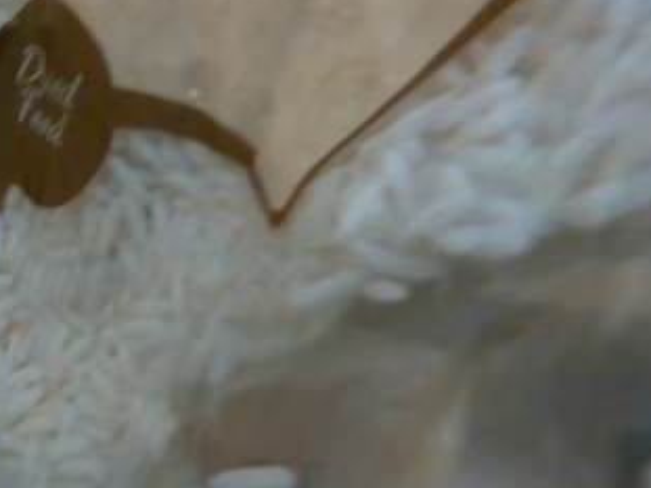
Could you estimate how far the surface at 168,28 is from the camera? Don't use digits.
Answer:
Seven centimetres.
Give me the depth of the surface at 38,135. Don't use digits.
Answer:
Eight centimetres.
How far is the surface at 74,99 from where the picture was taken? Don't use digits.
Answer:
Seven centimetres.
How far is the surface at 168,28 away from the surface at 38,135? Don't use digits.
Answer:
Two centimetres.
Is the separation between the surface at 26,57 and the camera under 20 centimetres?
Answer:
Yes.
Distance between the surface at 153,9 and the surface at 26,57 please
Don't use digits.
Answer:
Two centimetres.
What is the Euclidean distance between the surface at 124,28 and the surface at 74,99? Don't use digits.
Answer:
One centimetre.
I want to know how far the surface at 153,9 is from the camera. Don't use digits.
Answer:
Seven centimetres.
